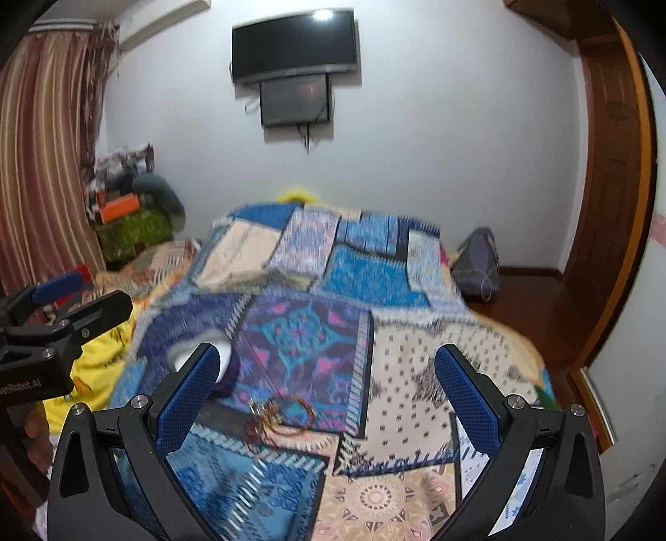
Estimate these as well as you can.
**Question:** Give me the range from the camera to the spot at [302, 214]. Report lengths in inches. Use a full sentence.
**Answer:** As far as I can tell, the spot at [302, 214] is 34.0 inches from the camera.

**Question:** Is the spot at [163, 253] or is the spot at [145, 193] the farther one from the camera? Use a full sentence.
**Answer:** Comparing the spot at [145, 193] and the spot at [163, 253], the more distant object is the spot at [145, 193].

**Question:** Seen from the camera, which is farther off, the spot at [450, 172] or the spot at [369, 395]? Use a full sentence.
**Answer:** Depth comparison of the spot at [450, 172] and the spot at [369, 395]: the farther is the spot at [450, 172].

